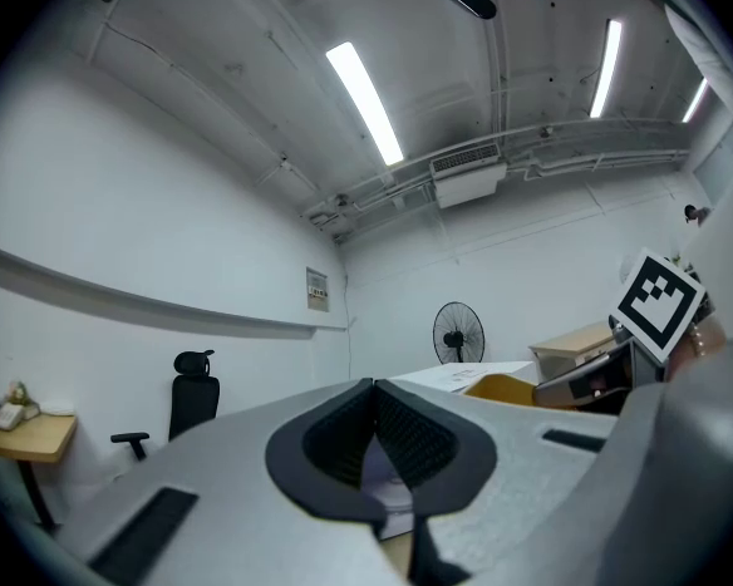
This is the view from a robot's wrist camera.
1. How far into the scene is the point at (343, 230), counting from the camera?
307.3cm
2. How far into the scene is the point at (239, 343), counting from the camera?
146.5cm
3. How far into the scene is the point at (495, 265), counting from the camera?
225.3cm
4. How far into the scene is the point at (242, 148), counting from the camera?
146.0cm
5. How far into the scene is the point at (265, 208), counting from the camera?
188.9cm
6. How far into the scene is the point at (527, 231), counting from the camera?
209.6cm
